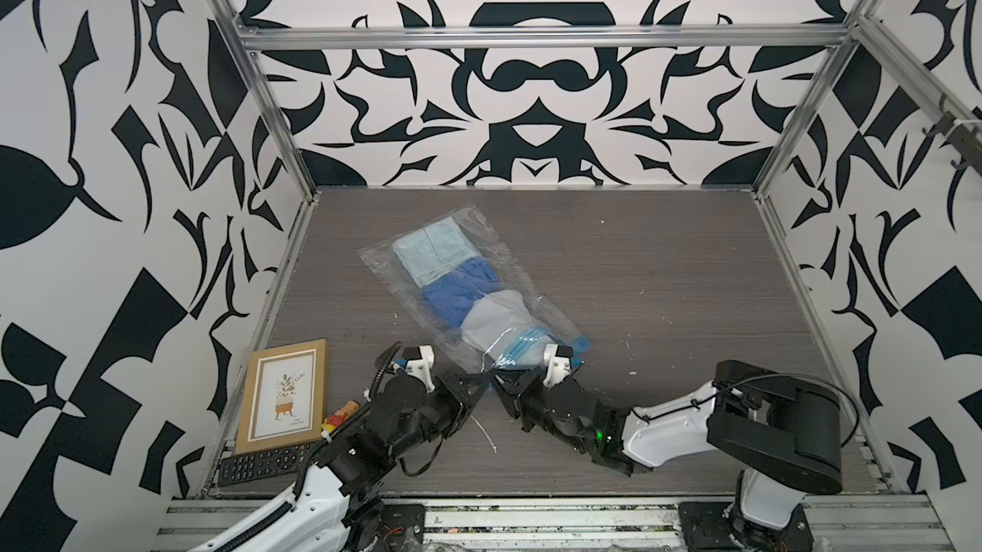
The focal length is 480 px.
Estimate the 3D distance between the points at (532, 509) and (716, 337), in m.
0.49
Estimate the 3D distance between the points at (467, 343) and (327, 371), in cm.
27.1
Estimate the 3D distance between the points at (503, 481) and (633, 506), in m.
0.22
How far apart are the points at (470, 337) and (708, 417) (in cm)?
50.7
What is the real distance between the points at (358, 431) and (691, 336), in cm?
65.9
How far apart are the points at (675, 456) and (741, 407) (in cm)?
13.0
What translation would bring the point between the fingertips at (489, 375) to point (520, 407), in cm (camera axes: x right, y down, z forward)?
5.2, 2.5, -8.8
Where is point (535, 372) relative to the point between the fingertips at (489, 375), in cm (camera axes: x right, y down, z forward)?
7.7, -2.6, -7.3
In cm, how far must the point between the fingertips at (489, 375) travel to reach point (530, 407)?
11.1
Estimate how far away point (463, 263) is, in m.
1.04
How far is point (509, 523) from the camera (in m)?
0.77
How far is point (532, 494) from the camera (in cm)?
79.2
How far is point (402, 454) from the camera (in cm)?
67.2
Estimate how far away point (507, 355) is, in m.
0.83
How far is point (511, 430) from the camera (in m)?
0.86
